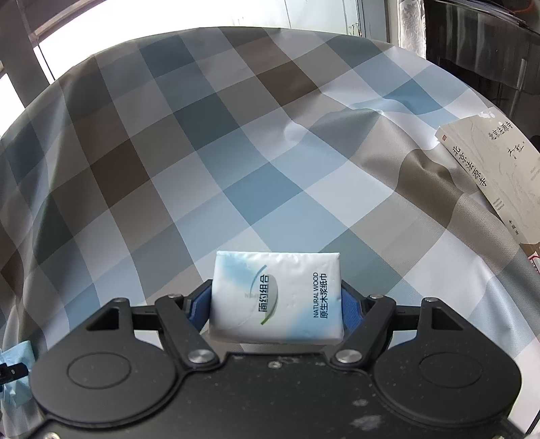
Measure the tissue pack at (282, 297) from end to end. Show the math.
Physical span: about 6.6 cm
Edge pixels: (212, 296), (341, 299)
Span in the image = sqrt((341 - 212)^2 + (299 - 296)^2) = 129 px
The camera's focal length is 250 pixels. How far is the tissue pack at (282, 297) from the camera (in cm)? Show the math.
Depth = focal length * physical span / span in the image = 250 * 6.6 / 129 = 12.8 cm
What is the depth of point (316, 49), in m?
0.31
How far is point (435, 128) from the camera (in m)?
0.23
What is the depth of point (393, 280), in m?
0.17
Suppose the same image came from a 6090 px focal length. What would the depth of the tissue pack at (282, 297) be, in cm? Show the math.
Depth = focal length * physical span / span in the image = 6090 * 6.6 / 129 = 311.6 cm
